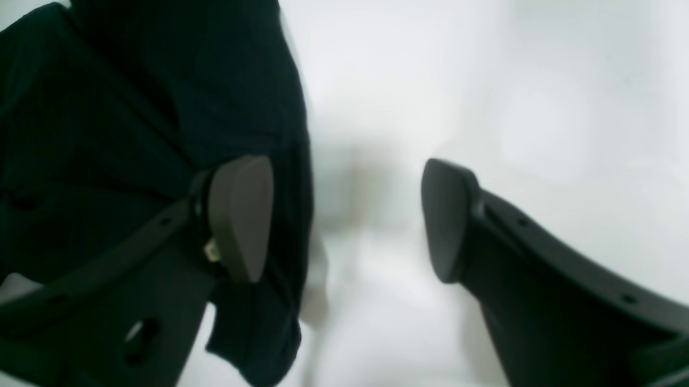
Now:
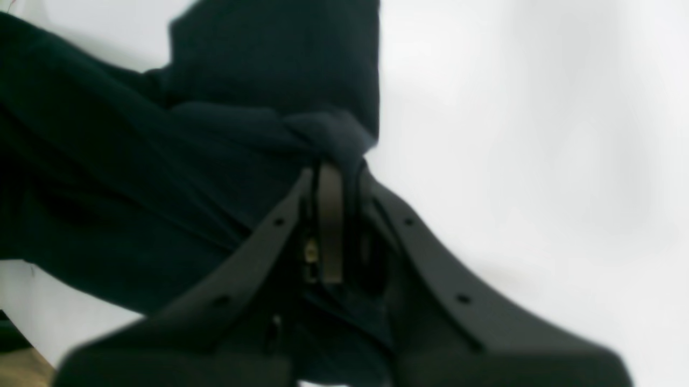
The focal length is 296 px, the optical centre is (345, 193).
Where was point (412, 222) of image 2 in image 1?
on the gripper
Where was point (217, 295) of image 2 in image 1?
on the gripper
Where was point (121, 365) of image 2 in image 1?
on the gripper
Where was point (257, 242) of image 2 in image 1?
on the gripper
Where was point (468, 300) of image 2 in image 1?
on the gripper
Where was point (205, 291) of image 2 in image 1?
on the gripper
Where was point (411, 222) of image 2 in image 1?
on the gripper
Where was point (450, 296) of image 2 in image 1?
on the gripper
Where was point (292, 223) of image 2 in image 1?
on the gripper
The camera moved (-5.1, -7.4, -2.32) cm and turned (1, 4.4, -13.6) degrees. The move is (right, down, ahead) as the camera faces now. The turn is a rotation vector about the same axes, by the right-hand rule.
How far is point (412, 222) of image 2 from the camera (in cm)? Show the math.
Match in image 1: it moves with the camera, so can't triangulate
Depth ≈ 8.4 cm
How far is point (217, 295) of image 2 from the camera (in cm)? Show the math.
Match in image 1: it moves with the camera, so can't triangulate
Depth ≈ 5.8 cm
